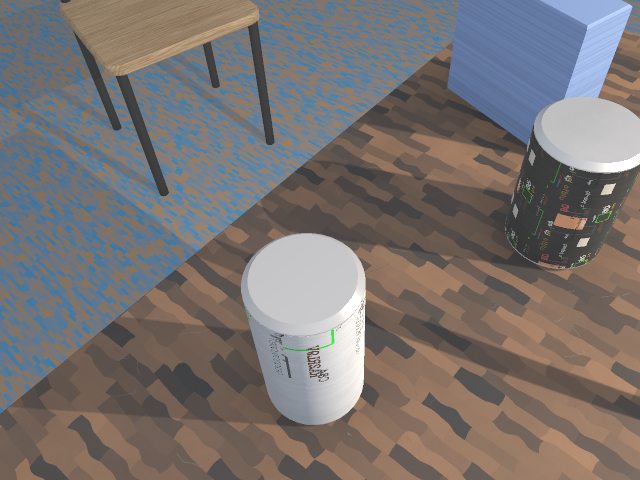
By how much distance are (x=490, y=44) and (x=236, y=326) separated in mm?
326

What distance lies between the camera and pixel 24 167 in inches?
75.42

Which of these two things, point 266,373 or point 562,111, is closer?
point 266,373

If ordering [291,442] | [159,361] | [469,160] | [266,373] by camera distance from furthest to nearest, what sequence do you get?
[469,160] → [159,361] → [291,442] → [266,373]

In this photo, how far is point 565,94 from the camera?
1.557 ft

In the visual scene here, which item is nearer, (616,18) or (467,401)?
(467,401)

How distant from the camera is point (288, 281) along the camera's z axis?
309 millimetres

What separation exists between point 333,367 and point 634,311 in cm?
24.2

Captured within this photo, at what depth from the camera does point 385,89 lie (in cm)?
208.0

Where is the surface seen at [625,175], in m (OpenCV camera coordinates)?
(0.193, -0.041, 0.375)

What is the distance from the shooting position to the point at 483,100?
56.0cm

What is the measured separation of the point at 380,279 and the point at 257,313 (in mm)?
174

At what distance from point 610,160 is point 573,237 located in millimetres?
69

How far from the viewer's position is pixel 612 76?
59.9cm

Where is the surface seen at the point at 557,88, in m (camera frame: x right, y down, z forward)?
(0.192, -0.122, 0.479)

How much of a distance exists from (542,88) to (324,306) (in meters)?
0.310

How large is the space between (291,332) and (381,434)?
12.8 centimetres

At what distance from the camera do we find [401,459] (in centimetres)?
36.9

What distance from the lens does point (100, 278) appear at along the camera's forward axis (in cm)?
161.8

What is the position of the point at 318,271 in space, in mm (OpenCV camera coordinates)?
(-1, 17, 312)

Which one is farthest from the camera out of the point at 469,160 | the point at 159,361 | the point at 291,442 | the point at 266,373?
the point at 469,160

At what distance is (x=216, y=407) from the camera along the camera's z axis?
39.7 centimetres
